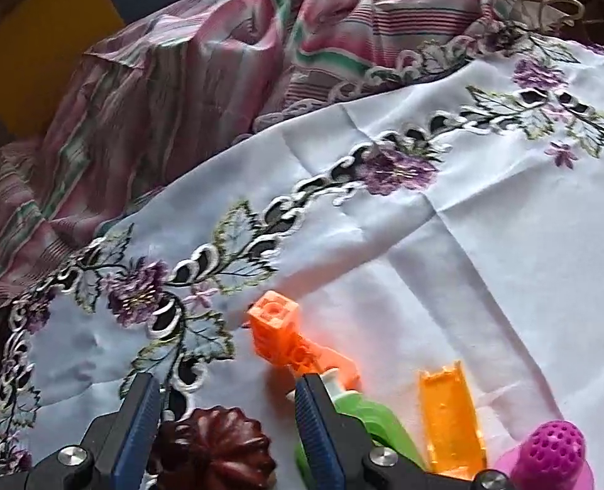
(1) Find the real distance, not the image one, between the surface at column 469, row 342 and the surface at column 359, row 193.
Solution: 14.2 cm
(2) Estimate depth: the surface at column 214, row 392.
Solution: 22.5 cm
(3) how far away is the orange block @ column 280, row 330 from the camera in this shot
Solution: 19.3 cm
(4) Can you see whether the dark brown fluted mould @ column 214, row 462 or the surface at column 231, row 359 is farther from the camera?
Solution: The surface at column 231, row 359
